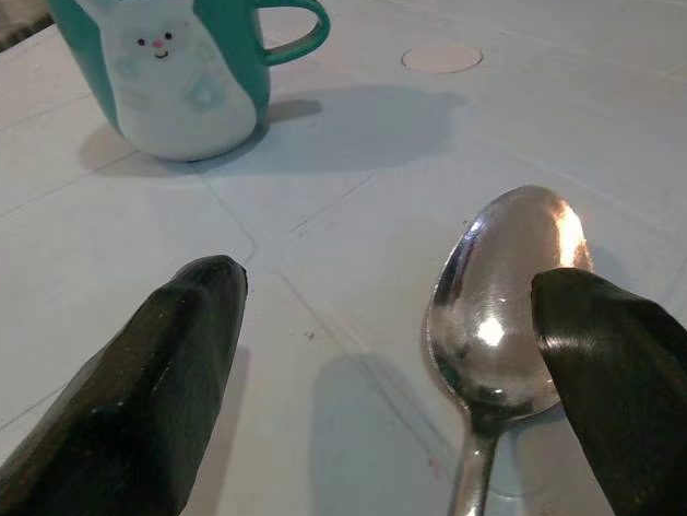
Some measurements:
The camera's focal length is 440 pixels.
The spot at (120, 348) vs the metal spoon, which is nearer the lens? The spot at (120, 348) is in front.
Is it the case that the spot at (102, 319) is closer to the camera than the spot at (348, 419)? No.
